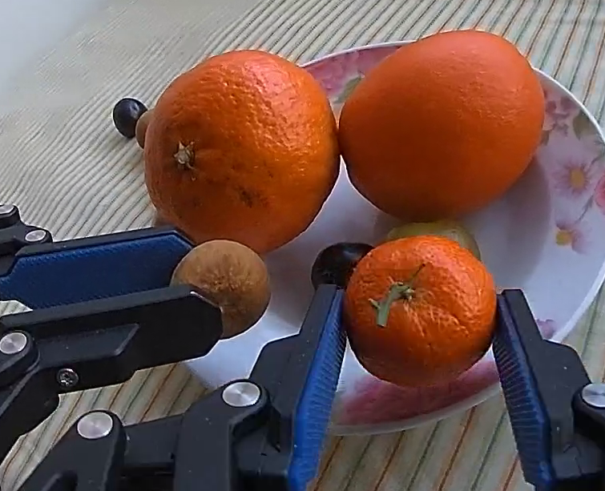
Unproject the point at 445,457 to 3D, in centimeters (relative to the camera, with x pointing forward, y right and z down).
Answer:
(14.8, 4.4, 7.2)

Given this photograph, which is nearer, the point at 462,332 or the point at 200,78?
the point at 462,332

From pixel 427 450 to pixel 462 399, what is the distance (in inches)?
1.42

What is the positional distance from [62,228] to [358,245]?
0.202 m

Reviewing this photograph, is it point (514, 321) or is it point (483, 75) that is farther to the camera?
point (483, 75)

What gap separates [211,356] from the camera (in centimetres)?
16.1

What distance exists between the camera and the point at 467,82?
147 millimetres

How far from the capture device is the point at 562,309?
0.129 meters

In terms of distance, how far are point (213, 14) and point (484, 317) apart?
0.356 metres

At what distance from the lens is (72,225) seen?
280 mm

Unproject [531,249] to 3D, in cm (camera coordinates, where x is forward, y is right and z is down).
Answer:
(15.8, 7.9, 0.3)

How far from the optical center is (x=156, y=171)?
16.7 centimetres

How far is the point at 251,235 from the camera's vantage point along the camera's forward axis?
0.547 ft

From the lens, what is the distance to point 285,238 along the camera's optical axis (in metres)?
0.173

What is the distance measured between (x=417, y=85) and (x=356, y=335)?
8.5 centimetres

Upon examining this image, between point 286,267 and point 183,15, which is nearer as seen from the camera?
point 286,267

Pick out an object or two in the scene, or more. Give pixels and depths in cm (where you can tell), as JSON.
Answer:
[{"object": "small mandarin", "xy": [420, 307], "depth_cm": 10.9}, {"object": "green plum", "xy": [433, 228]}, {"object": "dark grape", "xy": [339, 263]}, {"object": "floral plate", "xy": [586, 184], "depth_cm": 15.2}]

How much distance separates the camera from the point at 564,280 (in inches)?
5.37
